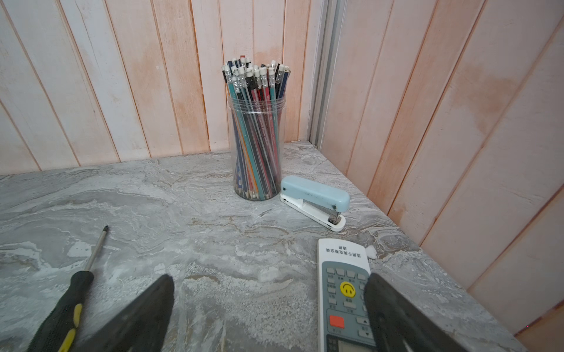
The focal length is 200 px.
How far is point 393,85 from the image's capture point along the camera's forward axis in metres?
0.33

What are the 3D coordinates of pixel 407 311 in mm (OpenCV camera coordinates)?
(50, 47, 71)

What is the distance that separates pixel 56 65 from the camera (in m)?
0.35

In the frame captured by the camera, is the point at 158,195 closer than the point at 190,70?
Yes

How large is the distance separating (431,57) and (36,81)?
2.128 feet

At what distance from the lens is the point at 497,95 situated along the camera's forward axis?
0.22m

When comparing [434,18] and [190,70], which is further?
[190,70]

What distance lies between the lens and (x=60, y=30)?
336 mm

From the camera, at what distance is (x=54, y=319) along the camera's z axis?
16.9cm

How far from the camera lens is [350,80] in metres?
0.42

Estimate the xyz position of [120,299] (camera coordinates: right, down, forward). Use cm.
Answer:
(-15.0, 12.1, 20.0)

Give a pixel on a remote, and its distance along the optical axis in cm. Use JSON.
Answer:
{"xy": [345, 292], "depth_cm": 19.1}

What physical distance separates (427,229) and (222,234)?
0.31 metres

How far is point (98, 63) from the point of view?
0.37 m

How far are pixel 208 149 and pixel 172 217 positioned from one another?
241 millimetres

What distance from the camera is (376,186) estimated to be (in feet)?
1.27

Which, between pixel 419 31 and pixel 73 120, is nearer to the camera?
pixel 419 31

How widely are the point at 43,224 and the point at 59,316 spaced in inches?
6.91
